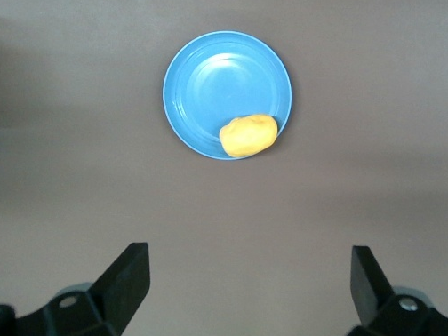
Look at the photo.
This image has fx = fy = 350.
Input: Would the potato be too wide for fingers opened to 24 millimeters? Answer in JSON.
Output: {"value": true}
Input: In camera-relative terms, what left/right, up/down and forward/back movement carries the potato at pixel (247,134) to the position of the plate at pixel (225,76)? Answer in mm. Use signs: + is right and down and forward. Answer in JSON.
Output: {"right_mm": -39, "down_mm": -93, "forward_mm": 37}
